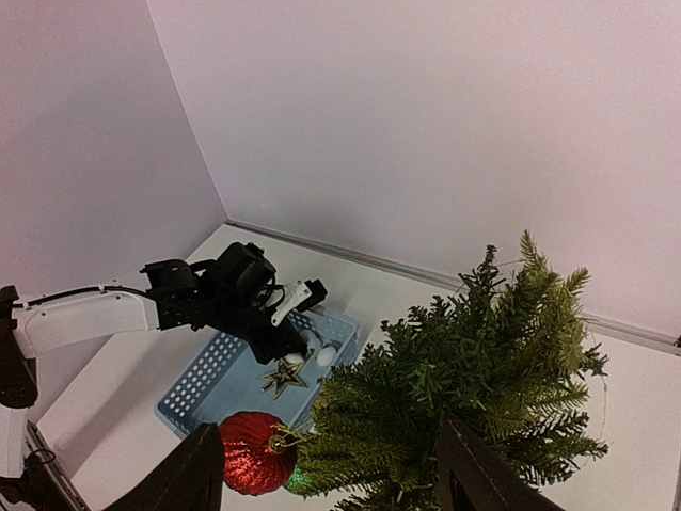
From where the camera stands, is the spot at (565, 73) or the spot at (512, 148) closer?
The spot at (565, 73) sits closer.

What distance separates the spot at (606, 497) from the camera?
About 34.2 centimetres from the camera.

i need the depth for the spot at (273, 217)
It's 88.6 centimetres away.

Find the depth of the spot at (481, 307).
Approximately 21.3 centimetres.

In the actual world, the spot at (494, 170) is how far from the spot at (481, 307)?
Approximately 37.3 centimetres.

